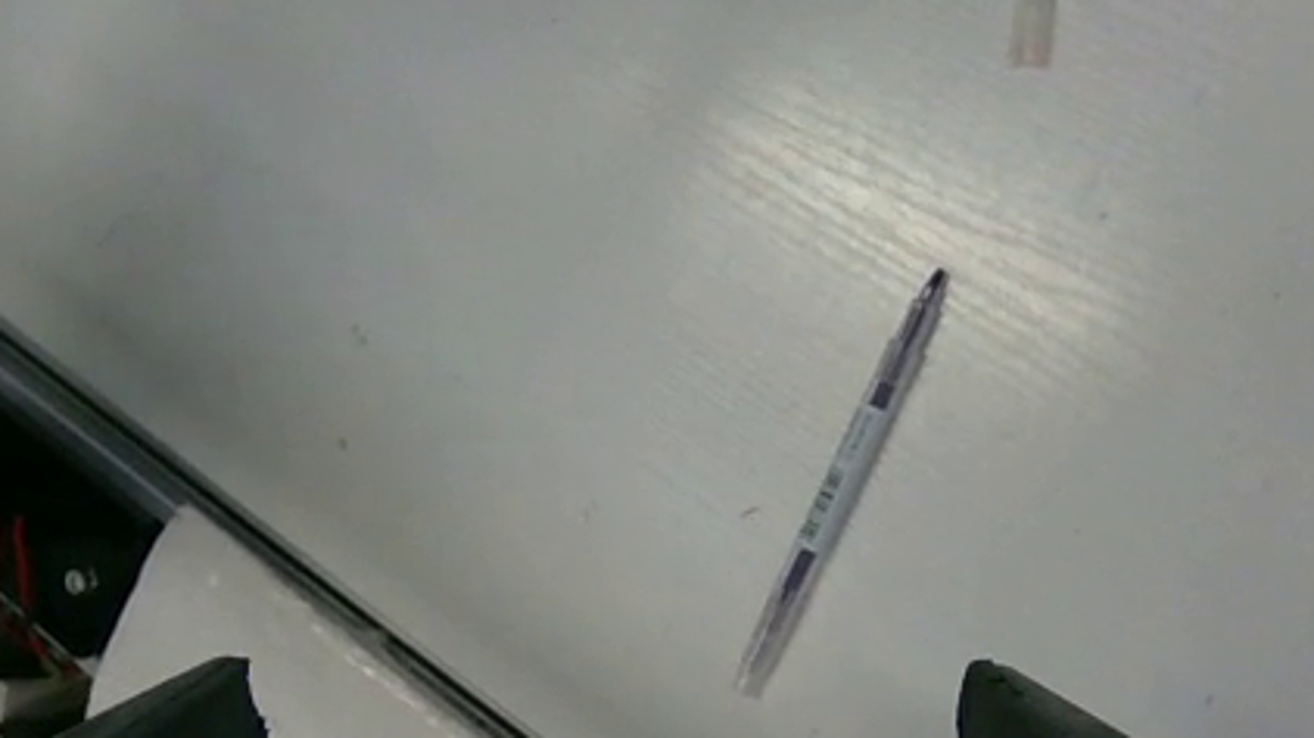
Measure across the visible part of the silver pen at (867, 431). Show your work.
Physical span ≈ 14.5 cm
Opposite edges: (744, 692), (943, 273)
Span in pixels = √((943 - 744)² + (692 - 273)²) = 464 px
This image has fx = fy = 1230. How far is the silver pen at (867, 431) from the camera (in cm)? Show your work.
Distance from the camera = focal length · physical span / span in pixels = 1230 · 14.5 / 464 = 38.4 cm
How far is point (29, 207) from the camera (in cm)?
51.6
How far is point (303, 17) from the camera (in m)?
0.45
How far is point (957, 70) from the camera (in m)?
0.36
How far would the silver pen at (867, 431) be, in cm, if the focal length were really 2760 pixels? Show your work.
Distance from the camera = focal length · physical span / span in pixels = 2760 · 14.5 / 464 = 86.2 cm
